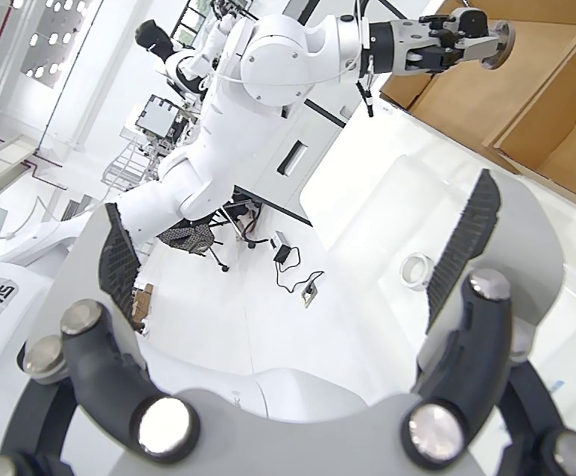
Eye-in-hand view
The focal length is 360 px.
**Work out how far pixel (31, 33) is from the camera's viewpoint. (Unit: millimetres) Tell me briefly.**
The estimated depth of pixel (31, 33) from the camera is 4340 mm.

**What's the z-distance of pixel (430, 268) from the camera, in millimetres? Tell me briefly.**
Pixel (430, 268) lies at roughly 468 mm from the camera.

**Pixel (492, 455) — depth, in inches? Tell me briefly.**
Relative to the camera, pixel (492, 455) sits at a depth of 13.2 in.

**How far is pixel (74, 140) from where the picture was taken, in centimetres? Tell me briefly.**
In this image, the depth of pixel (74, 140) is roughly 520.5 cm.

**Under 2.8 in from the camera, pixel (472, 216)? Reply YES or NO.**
NO

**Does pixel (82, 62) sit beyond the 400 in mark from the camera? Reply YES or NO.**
NO

